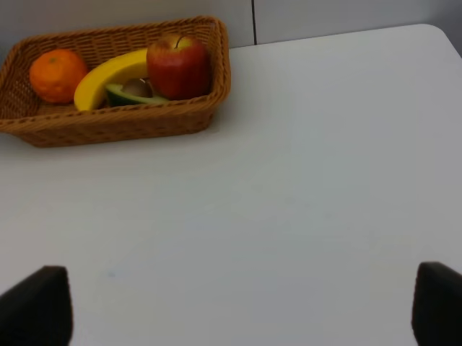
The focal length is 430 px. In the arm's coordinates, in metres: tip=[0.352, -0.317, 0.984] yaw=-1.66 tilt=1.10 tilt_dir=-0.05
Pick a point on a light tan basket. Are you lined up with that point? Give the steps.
Light tan basket: pixel (123, 126)
Where the gripper would land if it went straight down: below the picture
Gap right in the picture ≈ -0.146 m
Gap up in the picture ≈ 0.322 m
Picture right, in the arm's axes = (cos(yaw), sin(yaw)) = (cos(-1.66), sin(-1.66)) = (-0.089, -0.996)
Picture up, in the arm's axes = (-sin(yaw), cos(yaw)) = (0.996, -0.089)
Move = gap right · picture right + gap up · picture up = -0.146 · (-0.089, -0.996) + 0.322 · (0.996, -0.089) = (0.334, 0.117) m
Goal = tip + move = (0.352, -0.317) + (0.334, 0.117) = (0.686, -0.200) m
Length of the move = √(0.334² + 0.117²) = 0.354 m
Lined up (within 0.02 m)? 0.354 ≥ 0.02, so no
